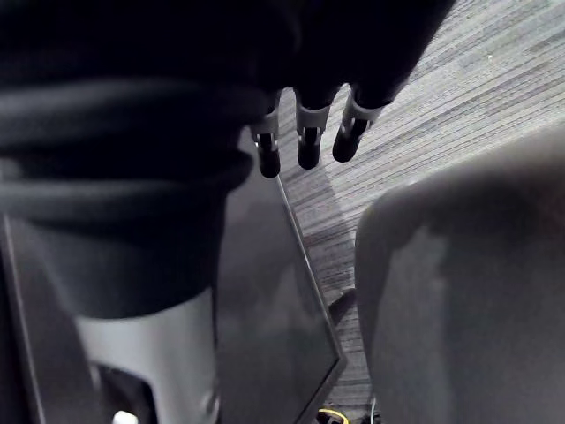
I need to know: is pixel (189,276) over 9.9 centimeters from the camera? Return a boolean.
false
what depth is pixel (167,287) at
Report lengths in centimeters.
I'd estimate 6.7 centimeters.
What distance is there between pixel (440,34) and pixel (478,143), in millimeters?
The distance is about 229 millimeters.
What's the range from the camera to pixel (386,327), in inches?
Depth: 7.4 inches.
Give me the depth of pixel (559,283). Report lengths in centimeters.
12.6 centimeters from the camera.
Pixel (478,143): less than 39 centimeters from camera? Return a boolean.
false
